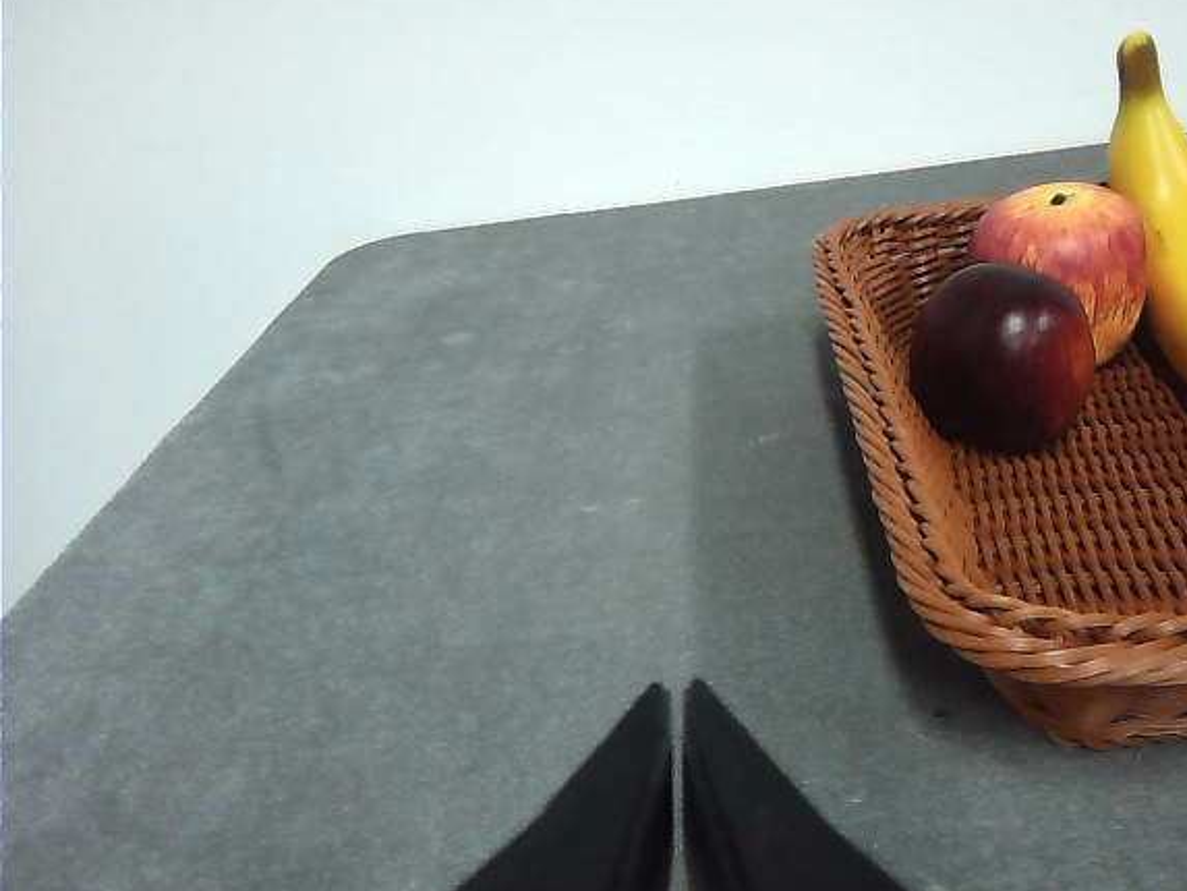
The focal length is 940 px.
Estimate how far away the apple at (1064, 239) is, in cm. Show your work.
Real span ≈ 6.7 cm
Endpoints: (1012, 193), (1141, 307)
Apparent span = √((1141 - 1012)² + (307 - 193)²) = 172 px
Depth = focal length · real span / apparent span = 940 · 6.7 / 172 = 36.6 cm
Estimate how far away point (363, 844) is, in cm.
25.8
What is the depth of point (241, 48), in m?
0.649
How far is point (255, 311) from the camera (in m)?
0.745
